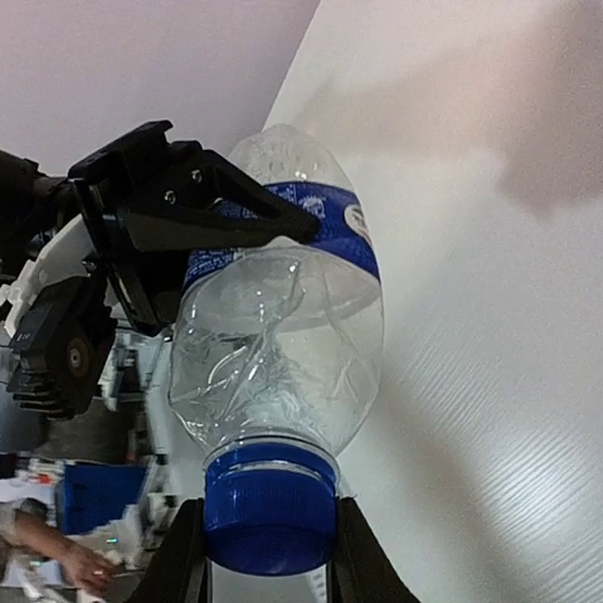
Question: Give the horizontal offset in the image from the fingertips to the blue label. Measure in millimeters. No need to be exact. Reply in plain English.
Answer: I need to move sideways to line up with the blue label, and the move is 31 millimetres to the right.

Question: the bottle relative to the jaws, all three axes please
Measure in millimeters. No need to be exact. Reply in plain English.
Answer: The move that takes the tool tip to the bottle, in its own frame, is 4 millimetres to the right, 23 millimetres up and 53 millimetres forward.

Question: In the hand cam, gripper up or down to aim squarely at the blue label? Reply in plain English.
Answer: The gripper, to aim squarely at the blue label, must move in the image up.

Question: Gripper needs to face the blue cap. What's the shift across and up/down? Measure in millimeters. No need to be exact. Reply in plain English.
Answer: The alignment correction needed for the blue cap in the gripper's own frame is 0 millimetres to the right and 16 millimetres up.

Question: how far in front of the tool tip is the blue label, along the approach
Measure in millimeters. No need to be exact. Reply in plain English.
Answer: The fingertips would draw level with the blue label after a forward move of 100 millimetres.

